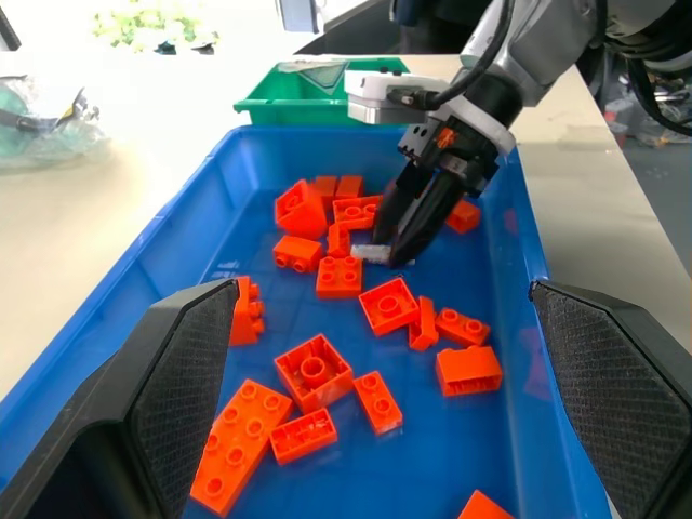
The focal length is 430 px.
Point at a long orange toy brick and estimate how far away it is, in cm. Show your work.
Pixel: (385, 416)
Edges: (364, 375), (391, 429)
Apparent span = √((391 - 364)² + (429 - 375)²) = 60 px
Physical span ≈ 3.0 cm
Depth = focal length × physical span / apparent span = 430 × 3.0 / 60 = 21.5 cm
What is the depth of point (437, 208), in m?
0.263
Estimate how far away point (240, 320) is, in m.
0.243
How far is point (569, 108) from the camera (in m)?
0.496
